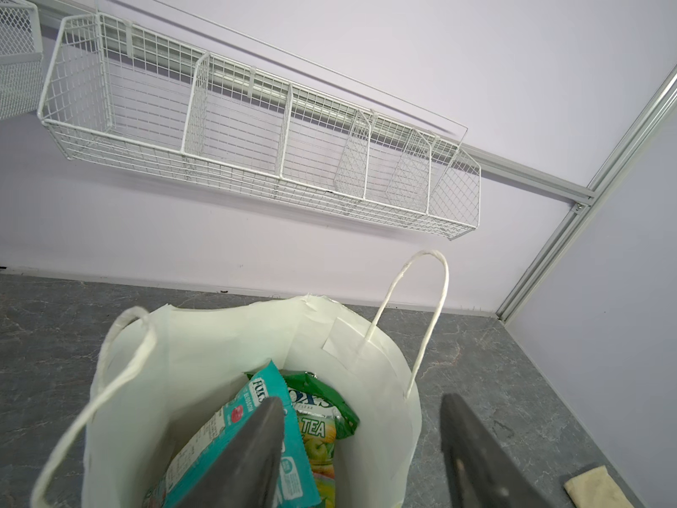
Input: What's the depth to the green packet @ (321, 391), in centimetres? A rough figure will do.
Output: roughly 31 cm
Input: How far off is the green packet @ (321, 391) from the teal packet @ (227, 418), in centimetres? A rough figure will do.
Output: roughly 9 cm
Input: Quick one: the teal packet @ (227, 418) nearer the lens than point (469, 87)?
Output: yes
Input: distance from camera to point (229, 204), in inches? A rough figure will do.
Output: roughly 22 in
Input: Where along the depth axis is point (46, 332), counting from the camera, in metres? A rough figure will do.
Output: roughly 0.45 m
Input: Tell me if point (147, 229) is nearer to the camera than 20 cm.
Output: no
